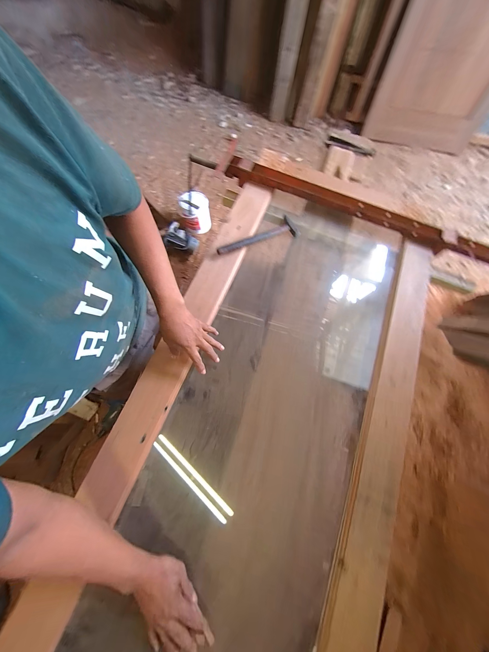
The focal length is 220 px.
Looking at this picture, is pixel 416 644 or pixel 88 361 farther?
pixel 416 644

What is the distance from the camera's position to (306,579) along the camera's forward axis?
0.539m

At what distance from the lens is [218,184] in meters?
1.779

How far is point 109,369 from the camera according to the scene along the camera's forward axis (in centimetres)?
38.3

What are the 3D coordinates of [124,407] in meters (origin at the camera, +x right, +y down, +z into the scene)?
(-0.305, 0.208, 0.563)

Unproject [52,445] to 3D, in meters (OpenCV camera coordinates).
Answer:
(-1.030, 0.644, 1.189)

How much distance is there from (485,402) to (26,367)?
1.248m

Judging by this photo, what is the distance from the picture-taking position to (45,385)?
24.1 centimetres

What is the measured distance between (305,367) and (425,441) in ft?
1.571

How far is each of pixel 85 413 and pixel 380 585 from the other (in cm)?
139.9

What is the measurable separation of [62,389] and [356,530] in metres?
0.677

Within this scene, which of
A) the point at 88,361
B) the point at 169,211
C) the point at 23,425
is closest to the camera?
the point at 23,425

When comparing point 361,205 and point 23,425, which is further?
point 361,205

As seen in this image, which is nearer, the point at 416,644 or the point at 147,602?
the point at 147,602

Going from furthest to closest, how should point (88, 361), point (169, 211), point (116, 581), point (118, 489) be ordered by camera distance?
point (169, 211)
point (118, 489)
point (116, 581)
point (88, 361)

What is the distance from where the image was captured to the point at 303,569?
0.554m

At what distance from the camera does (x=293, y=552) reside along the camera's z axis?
583mm

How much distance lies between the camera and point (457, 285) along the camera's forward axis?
78.6 cm

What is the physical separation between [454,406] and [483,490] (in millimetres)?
275

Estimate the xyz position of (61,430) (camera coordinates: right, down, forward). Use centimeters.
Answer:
(-101.6, 57.9, 122.6)

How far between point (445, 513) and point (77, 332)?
106.2 cm

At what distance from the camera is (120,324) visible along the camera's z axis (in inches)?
14.72

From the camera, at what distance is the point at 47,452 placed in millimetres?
1161
